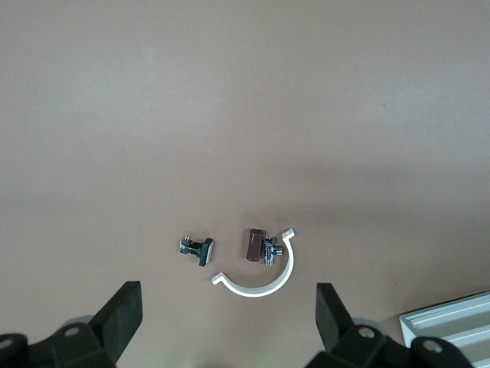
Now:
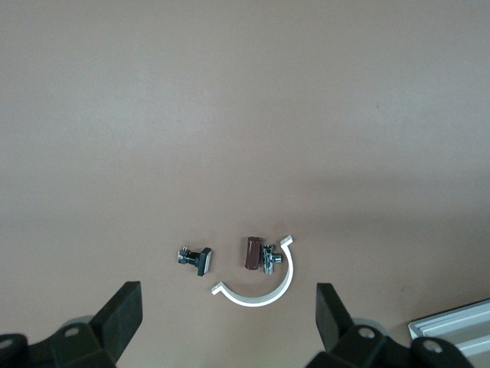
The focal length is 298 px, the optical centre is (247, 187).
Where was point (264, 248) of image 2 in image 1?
[266, 240]
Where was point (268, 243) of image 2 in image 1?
[270, 235]
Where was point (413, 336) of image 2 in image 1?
[404, 330]
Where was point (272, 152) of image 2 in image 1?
[278, 146]
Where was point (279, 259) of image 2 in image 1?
[280, 251]
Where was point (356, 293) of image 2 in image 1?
[352, 286]
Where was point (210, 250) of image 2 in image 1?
[212, 240]
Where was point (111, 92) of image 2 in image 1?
[117, 77]
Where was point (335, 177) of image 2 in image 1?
[339, 173]
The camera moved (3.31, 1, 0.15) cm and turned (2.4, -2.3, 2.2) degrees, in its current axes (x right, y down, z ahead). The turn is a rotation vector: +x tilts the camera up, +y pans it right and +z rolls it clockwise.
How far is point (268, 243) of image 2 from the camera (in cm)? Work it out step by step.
Same point in image 1: (270, 235)
Lens distortion: small
With the camera's turn undone = (270, 235) rotated by (-2.4, 2.3, -2.2) degrees = (284, 247)
Shift in x = 284 - 268 = 16 px
Pixels from centre = 284 - 247 = 37 px
Depth = (focal length × move right - pixels from centre × move ahead) / shift = (298 × 3.31 - 37 × 0.15) / 16 = (986.38 - 5.55) / 16 = 980.83 / 16 = 61.3 cm
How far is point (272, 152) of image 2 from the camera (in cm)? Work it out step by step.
Same point in image 1: (278, 146)
Lens distortion: small
With the camera's turn undone = (278, 146) rotated by (-2.4, 2.3, -2.2) degrees = (289, 157)
Shift in x = 289 - 272 = 17 px
Pixels from centre = 289 - 247 = 42 px
Depth = (focal length × move right - pixels from centre × move ahead) / shift = (298 × 3.31 - 42 × 0.15) / 17 = (986.38 - 6.3) / 17 = 980.08 / 17 = 57.7 cm
